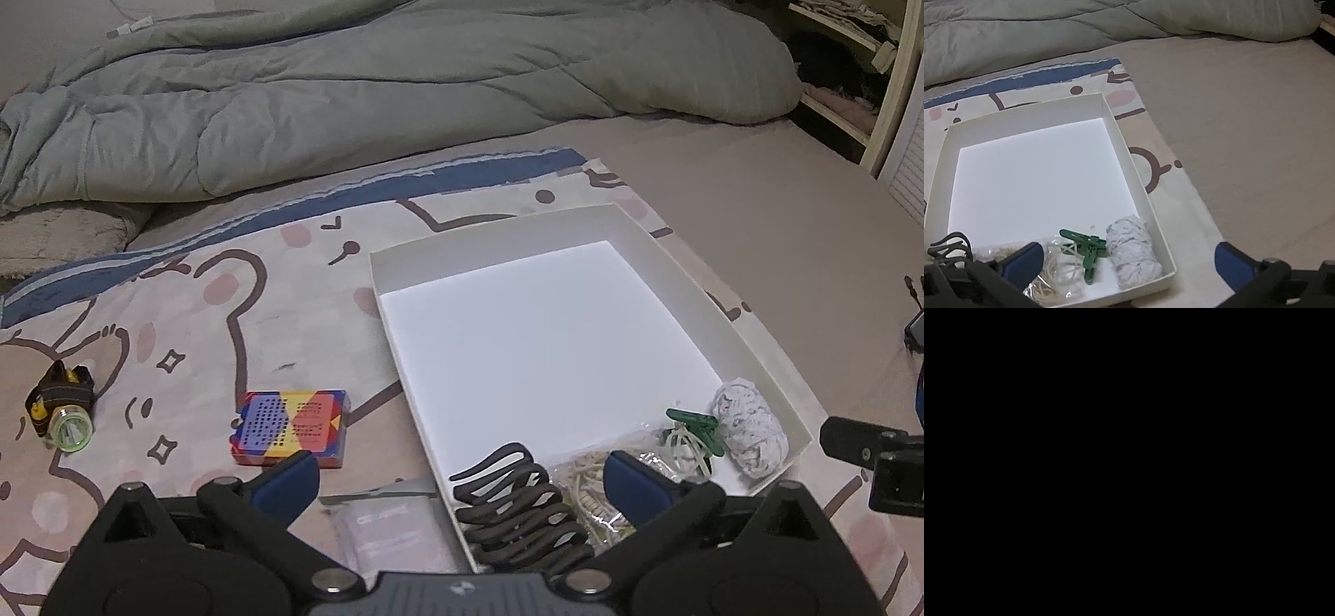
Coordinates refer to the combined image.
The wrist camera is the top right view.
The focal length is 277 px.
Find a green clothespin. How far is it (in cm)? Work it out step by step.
Pixel: (1089, 249)
Edge pixels: (1079, 255), (1105, 240)
Apparent size = √((1105 − 1079)² + (255 − 240)²) = 30 px
Actual size ≈ 3.4 cm
Distance = focal length × actual size / apparent size = 277 × 3.4 / 30 = 31.4 cm
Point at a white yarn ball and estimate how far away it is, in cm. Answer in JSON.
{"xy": [1133, 253], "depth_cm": 26.7}
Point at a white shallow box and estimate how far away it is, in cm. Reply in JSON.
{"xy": [941, 164], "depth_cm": 34.2}
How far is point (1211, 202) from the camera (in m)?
0.374
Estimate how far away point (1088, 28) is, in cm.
64.9
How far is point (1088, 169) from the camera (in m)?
0.396
